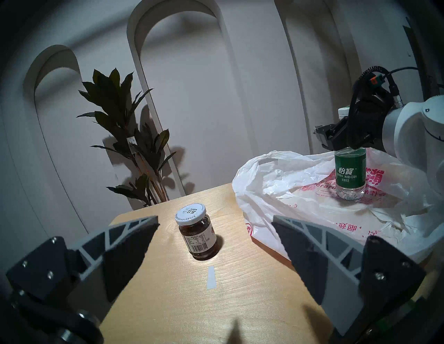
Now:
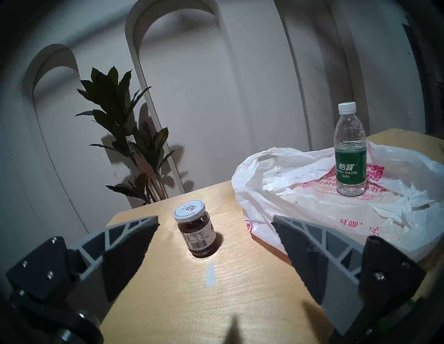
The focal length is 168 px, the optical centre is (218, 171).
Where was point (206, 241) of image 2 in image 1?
[207, 244]
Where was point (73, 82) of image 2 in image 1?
[74, 83]
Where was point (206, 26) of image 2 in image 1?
[208, 28]
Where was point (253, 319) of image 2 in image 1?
[253, 321]
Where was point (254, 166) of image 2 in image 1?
[254, 169]
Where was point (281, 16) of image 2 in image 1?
[282, 19]
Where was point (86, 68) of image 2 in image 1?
[88, 70]
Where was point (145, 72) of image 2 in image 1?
[147, 74]
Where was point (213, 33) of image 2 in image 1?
[214, 35]
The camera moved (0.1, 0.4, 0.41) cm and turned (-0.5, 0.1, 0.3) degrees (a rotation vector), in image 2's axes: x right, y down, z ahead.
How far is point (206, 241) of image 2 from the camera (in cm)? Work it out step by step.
In image 1: (207, 244)
Lens distortion: small
Without the rotation = (207, 244) rotated by (0.5, -0.1, -0.3) degrees = (207, 242)
Parallax in x = 207 - 206 = 1 px, too small to triangulate
Depth by eye ≈ 28.4 cm
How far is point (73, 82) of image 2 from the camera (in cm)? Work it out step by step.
In image 1: (74, 83)
Lens distortion: too large to triangulate
Depth by eye ≈ 135.8 cm
